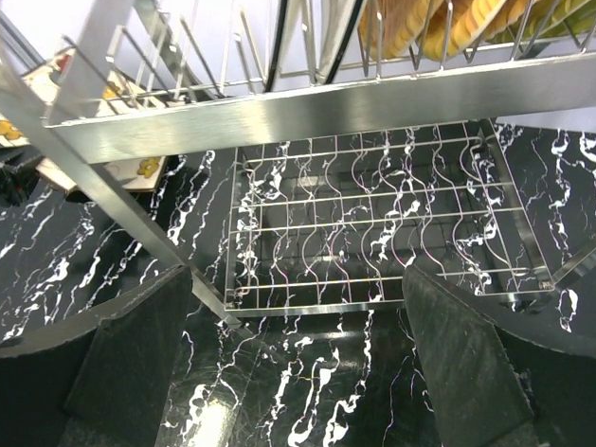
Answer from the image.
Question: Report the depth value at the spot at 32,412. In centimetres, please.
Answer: 6.2 cm

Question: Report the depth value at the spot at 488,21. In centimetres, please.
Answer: 14.8 cm

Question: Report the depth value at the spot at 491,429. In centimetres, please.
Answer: 8.2 cm

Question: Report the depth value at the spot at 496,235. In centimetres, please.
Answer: 50.5 cm

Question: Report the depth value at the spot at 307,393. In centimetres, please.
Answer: 44.2 cm

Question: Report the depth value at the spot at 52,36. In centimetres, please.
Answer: 72.9 cm

